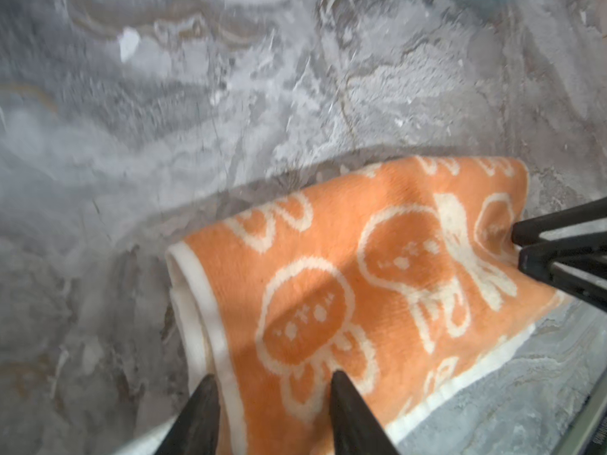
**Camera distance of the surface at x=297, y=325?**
I'd estimate 0.111 metres.

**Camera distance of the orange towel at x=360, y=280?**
I'd estimate 0.129 metres.

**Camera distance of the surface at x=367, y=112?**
I'd estimate 0.178 metres.

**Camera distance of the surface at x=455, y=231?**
I'd estimate 0.182 metres.

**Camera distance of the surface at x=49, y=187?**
I'd estimate 0.090 metres.

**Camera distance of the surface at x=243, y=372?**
I'd estimate 0.098 metres.

